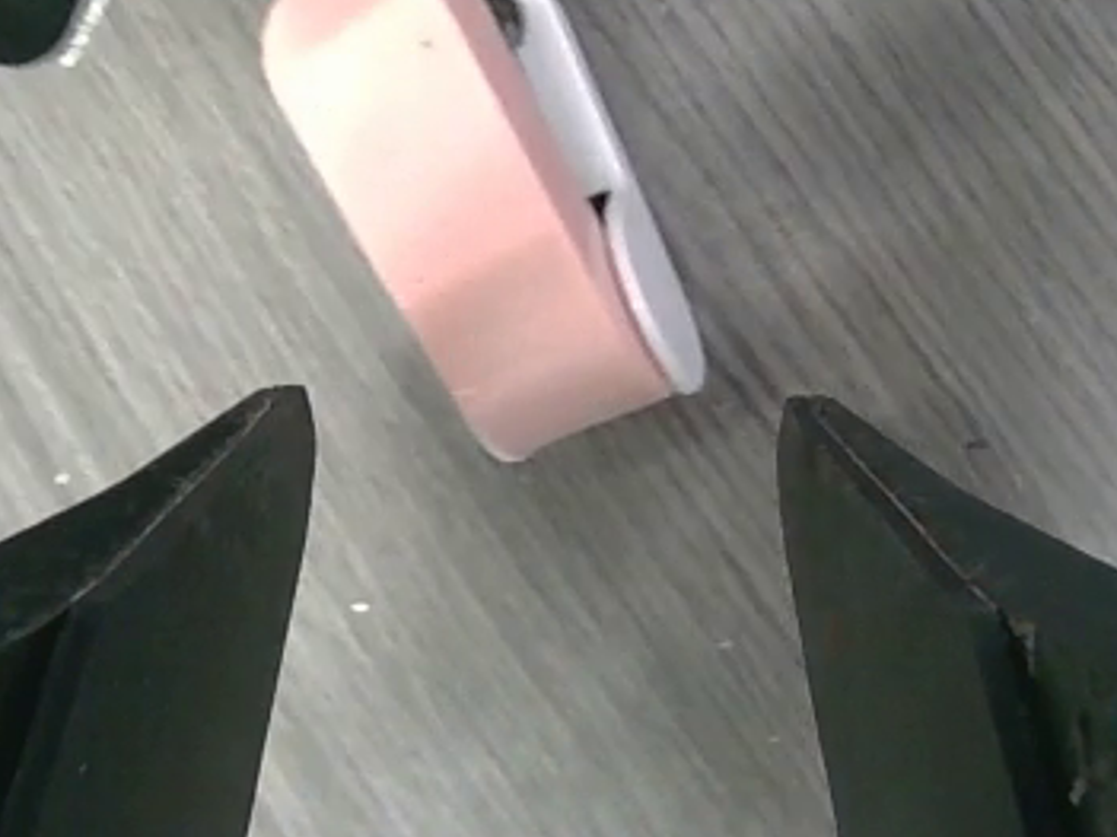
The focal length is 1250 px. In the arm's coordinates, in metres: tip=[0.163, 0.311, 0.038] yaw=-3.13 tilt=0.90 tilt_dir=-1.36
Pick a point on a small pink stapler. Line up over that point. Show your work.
Small pink stapler: at (431, 81)
Where the gripper would land: (540, 421)
Gap right in the picture: about -0.006 m
Gap up in the picture: about 0.038 m
Picture right, in the arm's axes = (cos(yaw), sin(yaw)) = (cos(-3.13), sin(-3.13)) = (-1.000, -0.012)
Picture up, in the arm's axes = (-sin(yaw), cos(yaw)) = (0.012, -1.000)
Move = gap right * picture right + gap up * picture up = -0.006 * (-1.000, -0.012) + 0.038 * (0.012, -1.000) = (0.006, -0.038) m
Goal = tip + move = (0.163, 0.311) + (0.006, -0.038) = (0.169, 0.273) m
Distance to move = sqrt(0.006^2 + (-0.038)^2) = 0.038 m
Lined up before moving (within 0.02 m)? 0.038 >= 0.02, so no
